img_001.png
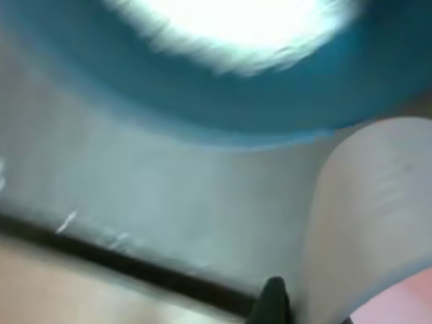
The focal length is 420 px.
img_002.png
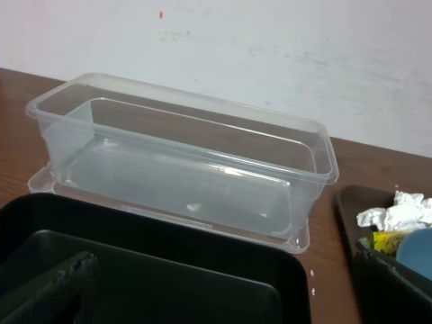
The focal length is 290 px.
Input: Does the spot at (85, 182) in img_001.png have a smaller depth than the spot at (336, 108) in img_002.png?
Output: yep
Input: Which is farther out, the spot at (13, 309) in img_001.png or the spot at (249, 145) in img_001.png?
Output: spot at (13, 309) in img_001.png
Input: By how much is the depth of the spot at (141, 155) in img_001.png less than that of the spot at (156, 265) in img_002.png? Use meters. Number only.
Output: 0.055
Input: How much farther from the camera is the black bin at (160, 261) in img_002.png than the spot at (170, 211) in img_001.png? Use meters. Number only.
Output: 0.049
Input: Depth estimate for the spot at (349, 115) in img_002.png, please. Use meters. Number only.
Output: 0.582
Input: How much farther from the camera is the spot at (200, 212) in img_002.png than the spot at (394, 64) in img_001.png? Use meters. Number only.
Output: 0.144
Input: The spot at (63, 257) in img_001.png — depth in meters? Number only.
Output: 0.255
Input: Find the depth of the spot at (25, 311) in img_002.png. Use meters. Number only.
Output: 0.065
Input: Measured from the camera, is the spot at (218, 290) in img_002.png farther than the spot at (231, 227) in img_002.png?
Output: nope
